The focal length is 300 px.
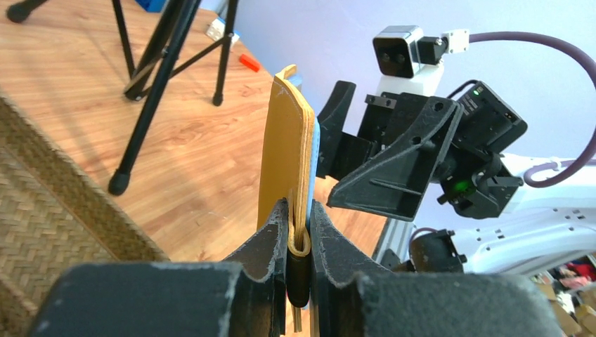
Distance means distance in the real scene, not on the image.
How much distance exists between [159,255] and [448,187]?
30.8 cm

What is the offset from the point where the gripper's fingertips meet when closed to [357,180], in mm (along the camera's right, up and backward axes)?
(40, 11, -68)

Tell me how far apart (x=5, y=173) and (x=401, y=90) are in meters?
0.38

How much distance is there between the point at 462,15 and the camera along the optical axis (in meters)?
0.63

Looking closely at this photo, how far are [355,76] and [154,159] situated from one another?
536 mm

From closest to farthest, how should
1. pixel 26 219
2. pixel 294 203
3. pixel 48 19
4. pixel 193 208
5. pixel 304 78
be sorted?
pixel 294 203, pixel 26 219, pixel 193 208, pixel 48 19, pixel 304 78

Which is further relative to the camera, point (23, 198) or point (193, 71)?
point (193, 71)

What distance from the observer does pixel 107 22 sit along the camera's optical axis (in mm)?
495

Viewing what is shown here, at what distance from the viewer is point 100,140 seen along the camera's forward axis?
0.36m

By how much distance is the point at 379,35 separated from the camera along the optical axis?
11.12 inches

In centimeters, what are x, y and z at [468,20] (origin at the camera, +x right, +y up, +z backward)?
(34.8, 31.9, -63.3)

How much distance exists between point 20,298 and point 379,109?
30.8 centimetres

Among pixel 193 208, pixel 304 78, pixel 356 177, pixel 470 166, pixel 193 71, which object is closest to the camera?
pixel 356 177

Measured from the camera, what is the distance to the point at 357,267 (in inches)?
2.92

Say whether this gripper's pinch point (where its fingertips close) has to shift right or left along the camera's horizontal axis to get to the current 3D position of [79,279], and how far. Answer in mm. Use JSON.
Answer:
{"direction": "left", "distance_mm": 23}

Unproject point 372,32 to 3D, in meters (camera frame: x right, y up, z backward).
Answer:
(0.164, 0.329, -0.714)

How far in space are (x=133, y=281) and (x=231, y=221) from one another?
397mm

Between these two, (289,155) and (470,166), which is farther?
(470,166)

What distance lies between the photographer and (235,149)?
1.694ft

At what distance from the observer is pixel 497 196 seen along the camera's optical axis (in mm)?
344

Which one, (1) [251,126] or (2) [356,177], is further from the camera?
(1) [251,126]

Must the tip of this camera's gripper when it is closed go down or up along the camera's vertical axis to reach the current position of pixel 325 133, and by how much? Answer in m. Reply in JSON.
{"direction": "up", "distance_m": 0.055}

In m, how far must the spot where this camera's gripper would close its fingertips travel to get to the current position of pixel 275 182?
0.02

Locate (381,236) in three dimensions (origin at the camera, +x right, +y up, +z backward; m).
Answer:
(0.173, -0.144, -0.668)

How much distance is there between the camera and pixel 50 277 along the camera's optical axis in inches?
9.84

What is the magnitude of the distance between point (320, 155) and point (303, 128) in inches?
7.24

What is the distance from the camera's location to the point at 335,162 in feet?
1.04
